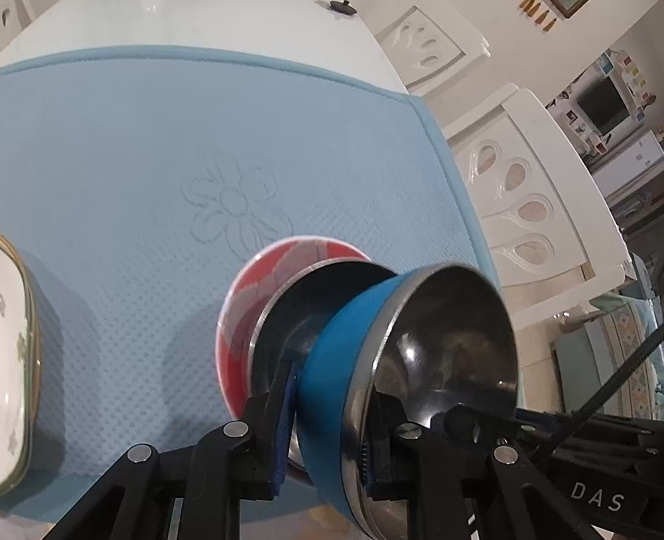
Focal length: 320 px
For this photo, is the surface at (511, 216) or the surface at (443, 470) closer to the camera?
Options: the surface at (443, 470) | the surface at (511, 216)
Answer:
the surface at (443, 470)
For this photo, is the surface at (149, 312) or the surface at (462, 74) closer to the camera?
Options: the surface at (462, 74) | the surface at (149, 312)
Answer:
the surface at (149, 312)
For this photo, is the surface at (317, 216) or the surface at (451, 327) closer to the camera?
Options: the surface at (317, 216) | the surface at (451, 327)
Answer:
the surface at (451, 327)
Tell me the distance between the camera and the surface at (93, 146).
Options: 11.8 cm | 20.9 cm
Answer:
20.9 cm
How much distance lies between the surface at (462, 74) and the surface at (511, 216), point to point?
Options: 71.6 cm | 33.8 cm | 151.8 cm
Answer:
33.8 cm
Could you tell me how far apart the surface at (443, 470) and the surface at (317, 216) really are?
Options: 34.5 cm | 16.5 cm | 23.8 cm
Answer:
23.8 cm
